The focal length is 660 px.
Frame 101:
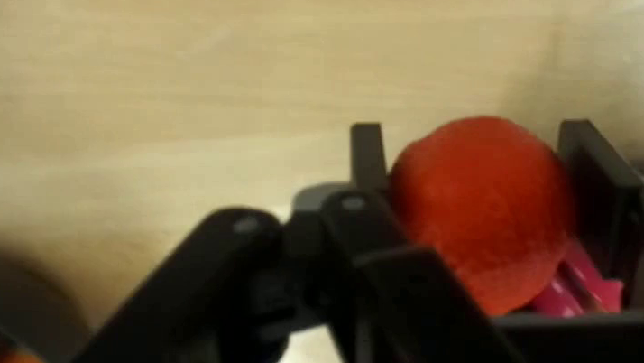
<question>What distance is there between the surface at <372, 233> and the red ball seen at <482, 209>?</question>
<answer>Approximately 3.4 centimetres</answer>
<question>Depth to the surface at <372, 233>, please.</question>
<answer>Approximately 11.3 centimetres</answer>
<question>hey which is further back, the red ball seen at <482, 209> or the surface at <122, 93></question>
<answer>The surface at <122, 93></answer>
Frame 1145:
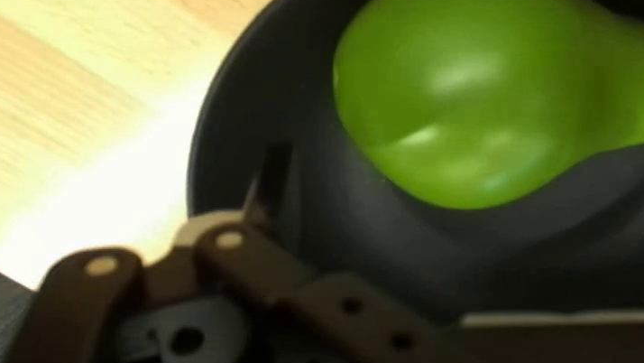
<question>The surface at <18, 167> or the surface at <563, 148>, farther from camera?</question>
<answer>The surface at <18, 167></answer>
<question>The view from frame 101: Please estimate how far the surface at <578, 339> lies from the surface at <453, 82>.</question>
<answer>Approximately 20.4 centimetres</answer>
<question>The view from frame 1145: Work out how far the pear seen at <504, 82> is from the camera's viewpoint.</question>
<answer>Approximately 12.7 centimetres</answer>
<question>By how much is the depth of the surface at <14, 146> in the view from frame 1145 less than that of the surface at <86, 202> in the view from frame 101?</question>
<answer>5.0 centimetres</answer>
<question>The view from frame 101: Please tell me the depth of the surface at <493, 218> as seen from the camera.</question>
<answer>Approximately 13.5 centimetres</answer>
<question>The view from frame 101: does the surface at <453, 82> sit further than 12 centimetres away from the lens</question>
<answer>Yes</answer>
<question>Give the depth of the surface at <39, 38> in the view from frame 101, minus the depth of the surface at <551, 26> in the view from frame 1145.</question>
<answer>15.9 centimetres</answer>
